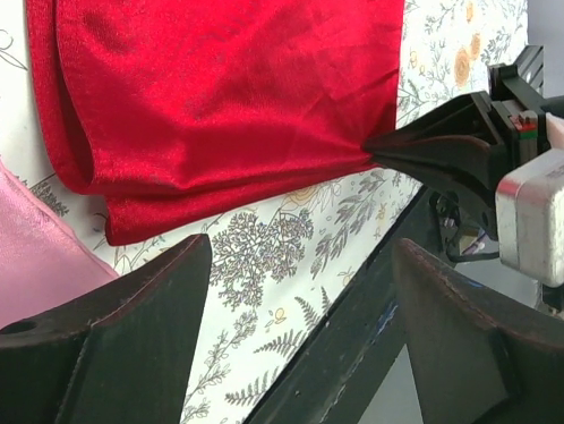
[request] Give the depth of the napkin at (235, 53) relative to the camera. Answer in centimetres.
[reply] 21.5 centimetres
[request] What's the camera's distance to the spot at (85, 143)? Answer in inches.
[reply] 6.6 inches
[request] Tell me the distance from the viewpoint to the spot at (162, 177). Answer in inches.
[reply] 7.3 inches
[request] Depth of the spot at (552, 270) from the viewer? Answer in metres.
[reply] 0.157 metres
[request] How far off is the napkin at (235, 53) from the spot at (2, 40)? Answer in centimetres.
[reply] 9.8 centimetres
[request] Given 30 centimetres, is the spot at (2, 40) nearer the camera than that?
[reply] Yes
